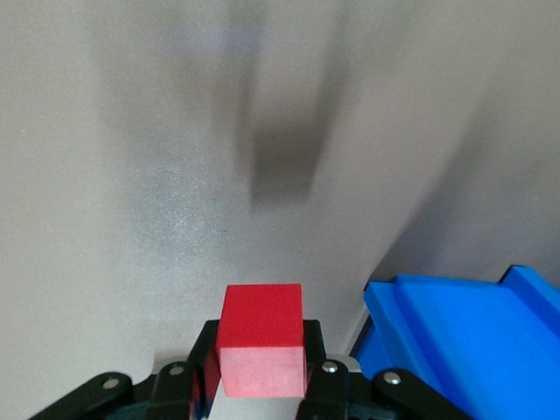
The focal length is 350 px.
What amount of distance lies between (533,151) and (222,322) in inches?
8.62

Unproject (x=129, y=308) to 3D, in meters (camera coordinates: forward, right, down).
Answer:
(0.251, -0.107, 0.070)

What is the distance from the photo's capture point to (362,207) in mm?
230

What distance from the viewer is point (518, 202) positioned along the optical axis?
24.4cm

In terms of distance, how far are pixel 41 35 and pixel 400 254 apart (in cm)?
24.4

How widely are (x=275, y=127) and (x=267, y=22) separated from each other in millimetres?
52

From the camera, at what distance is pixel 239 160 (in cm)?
20.2

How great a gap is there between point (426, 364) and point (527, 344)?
0.079 m

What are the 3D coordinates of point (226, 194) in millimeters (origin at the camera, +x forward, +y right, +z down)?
(213, -32, -9)

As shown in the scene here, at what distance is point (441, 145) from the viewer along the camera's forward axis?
213mm

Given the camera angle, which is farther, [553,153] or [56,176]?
[553,153]

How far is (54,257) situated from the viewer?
0.221m

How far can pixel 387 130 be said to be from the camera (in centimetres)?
20.3

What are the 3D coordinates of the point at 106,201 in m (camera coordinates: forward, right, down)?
(0.205, -0.100, -0.005)

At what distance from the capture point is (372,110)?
0.195m

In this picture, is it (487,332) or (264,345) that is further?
(487,332)

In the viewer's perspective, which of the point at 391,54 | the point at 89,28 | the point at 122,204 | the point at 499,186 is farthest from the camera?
the point at 499,186

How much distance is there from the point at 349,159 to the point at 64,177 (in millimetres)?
161

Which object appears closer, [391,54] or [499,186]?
[391,54]

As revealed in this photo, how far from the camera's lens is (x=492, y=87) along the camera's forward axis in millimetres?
197

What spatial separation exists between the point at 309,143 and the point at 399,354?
0.141 metres

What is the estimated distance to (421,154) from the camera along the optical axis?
21.5 centimetres

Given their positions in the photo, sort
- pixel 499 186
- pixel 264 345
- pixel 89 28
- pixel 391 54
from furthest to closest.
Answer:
pixel 499 186 → pixel 391 54 → pixel 89 28 → pixel 264 345
